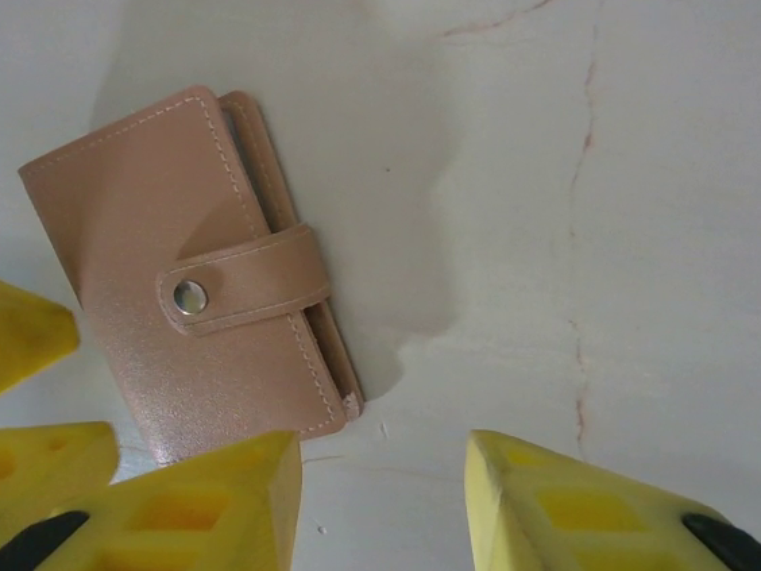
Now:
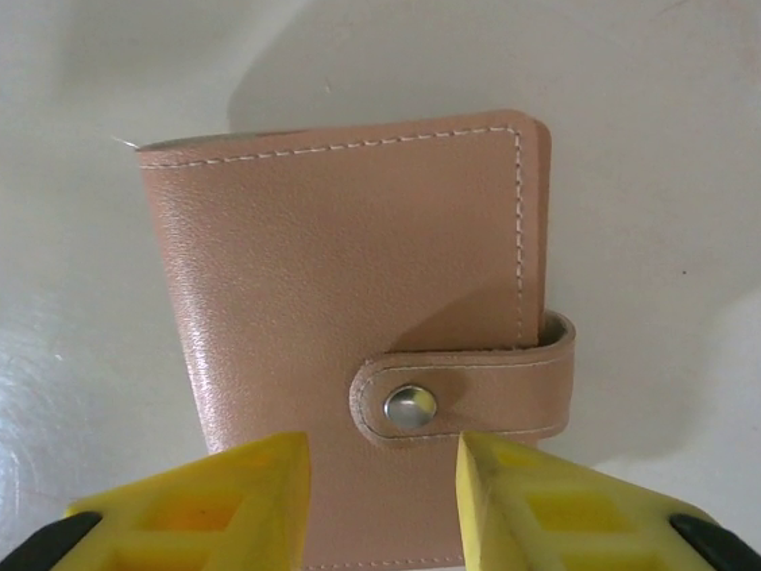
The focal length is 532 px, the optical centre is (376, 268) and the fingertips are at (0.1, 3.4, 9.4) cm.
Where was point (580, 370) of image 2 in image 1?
[340, 265]
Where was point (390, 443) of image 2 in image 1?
[191, 330]
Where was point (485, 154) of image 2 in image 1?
[187, 117]
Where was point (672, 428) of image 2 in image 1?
[440, 303]
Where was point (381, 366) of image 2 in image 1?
[164, 272]
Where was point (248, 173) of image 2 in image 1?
[72, 165]
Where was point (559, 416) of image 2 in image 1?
[304, 289]
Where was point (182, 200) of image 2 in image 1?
[45, 193]
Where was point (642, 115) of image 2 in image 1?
[311, 67]
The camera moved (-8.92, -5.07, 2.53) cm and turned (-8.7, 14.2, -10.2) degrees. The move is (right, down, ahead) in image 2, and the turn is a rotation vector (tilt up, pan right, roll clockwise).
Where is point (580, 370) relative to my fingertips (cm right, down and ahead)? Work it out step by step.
Same point in image 1: (340, 265)
Lens distortion: small
With the camera's turn undone = (340, 265) rotated by (8.7, -14.2, 10.2) degrees = (210, 162)
Parallax in x = 210 - 580 = -370 px
Pixels from centre = 210 - 376 = -166 px
Depth = (focal length · move right - pixels from centre · move ahead) / parallax = (532 · (-8.92) - (-166) · 2.53) / (-370) = (-4745.44 - (-419.98)) / (-370) = -4325.46 / (-370) = 11.7 cm
Right of the camera = (x - centre x) · depth / focal length = (580 - 376) · 11.7 / 532 = 4.5 cm
Down from the camera = (y - centre y) · depth / focal length = (370 - 268) · 11.7 / 532 = 2.2 cm
Offset = (right, down, depth) - fingertips = (4.5, 2.2, 11.7) - (0.1, 3.4, 9.4) = (4.4, -1.2, 2.3) cm
Between the fingers? no
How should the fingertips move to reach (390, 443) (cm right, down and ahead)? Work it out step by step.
Same point in image 1: (191, 330)
Lens distortion: small
With the camera's turn undone = (191, 330) rotated by (8.7, -14.2, 10.2) degrees = (25, 201)
Parallax in x = 25 - 390 = -365 px
Pixels from centre = 25 - 376 = -351 px
Depth = (focal length · move right - pixels from centre · move ahead) / parallax = (532 · (-8.92) - (-351) · 2.53) / (-365) = (-4745.44 - (-888.03)) / (-365) = -3857.41 / (-365) = 10.6 cm
Right of the camera = (x - centre x) · depth / focal length = (390 - 376) · 10.6 / 532 = 0.3 cm
Down from the camera = (y - centre y) · depth / focal length = (443 - 268) · 10.6 / 532 = 3.5 cm
Offset = (right, down, depth) - fingertips = (0.3, 3.5, 10.6) - (0.1, 3.4, 9.4) = (0.2, 0.1, 1.2) cm
Between the fingers? maybe
